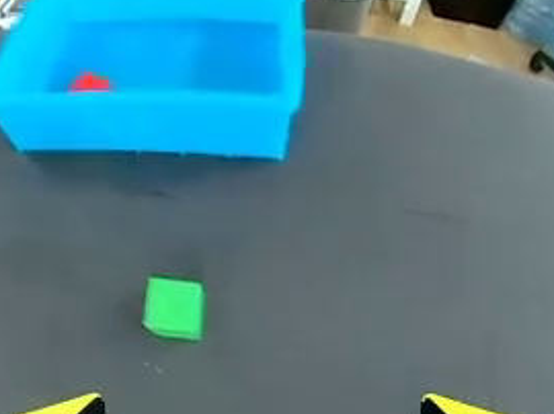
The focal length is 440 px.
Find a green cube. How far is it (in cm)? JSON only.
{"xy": [175, 304], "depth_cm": 23.9}
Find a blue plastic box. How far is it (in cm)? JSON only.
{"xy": [193, 39], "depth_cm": 34.6}
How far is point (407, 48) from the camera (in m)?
0.368
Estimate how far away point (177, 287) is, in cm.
24.2
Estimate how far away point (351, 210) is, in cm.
30.1
